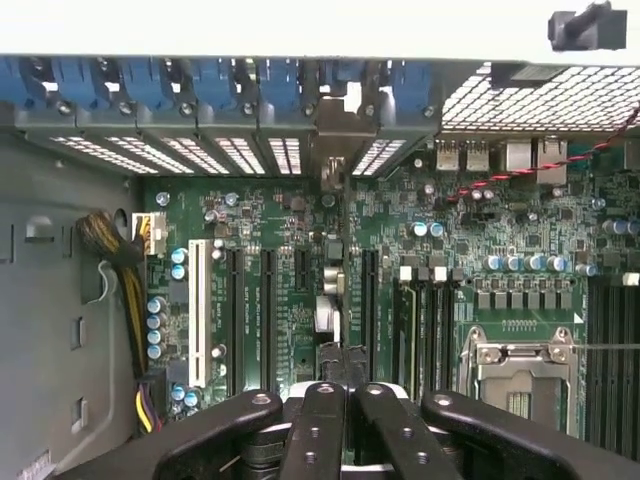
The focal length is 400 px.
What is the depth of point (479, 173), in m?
0.237
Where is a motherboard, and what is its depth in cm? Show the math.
Pixel: (463, 292)
Edges: (148, 287), (588, 292)
Span in pixels = sqrt((588 - 148)^2 + (292 - 287)^2) = 440 px
Physical span: about 27.4 cm
Distance from the camera = focal length * physical span / span in pixels = 400 * 27.4 / 440 = 24.9 cm
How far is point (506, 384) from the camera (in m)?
0.242
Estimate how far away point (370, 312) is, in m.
0.239
